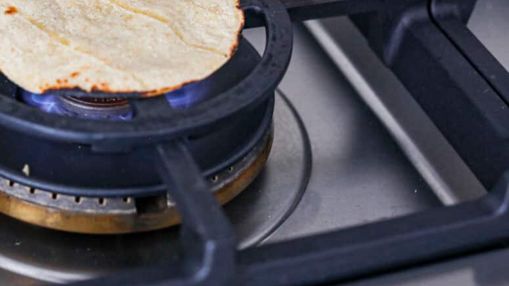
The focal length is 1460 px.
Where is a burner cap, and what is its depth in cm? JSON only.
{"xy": [95, 106], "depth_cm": 76.6}
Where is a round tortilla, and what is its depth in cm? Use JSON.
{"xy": [108, 20], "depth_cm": 77.0}
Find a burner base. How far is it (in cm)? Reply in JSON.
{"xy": [80, 206], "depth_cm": 73.1}
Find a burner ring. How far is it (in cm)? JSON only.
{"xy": [97, 130], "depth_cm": 68.7}
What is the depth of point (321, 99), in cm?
85.6
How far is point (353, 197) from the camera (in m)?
0.781
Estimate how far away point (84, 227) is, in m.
0.734
